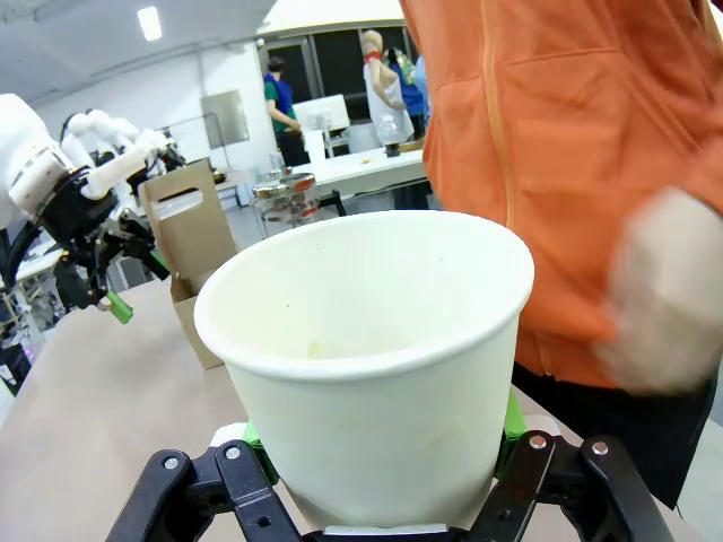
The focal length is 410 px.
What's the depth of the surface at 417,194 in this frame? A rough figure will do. 3.2m from the camera.
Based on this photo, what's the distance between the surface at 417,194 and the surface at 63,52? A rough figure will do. Approximately 4.0m.
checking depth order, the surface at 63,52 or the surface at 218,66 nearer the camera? The surface at 63,52 is closest.
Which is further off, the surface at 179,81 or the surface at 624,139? The surface at 179,81, by depth.
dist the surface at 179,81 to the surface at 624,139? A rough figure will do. Roughly 6.4m.
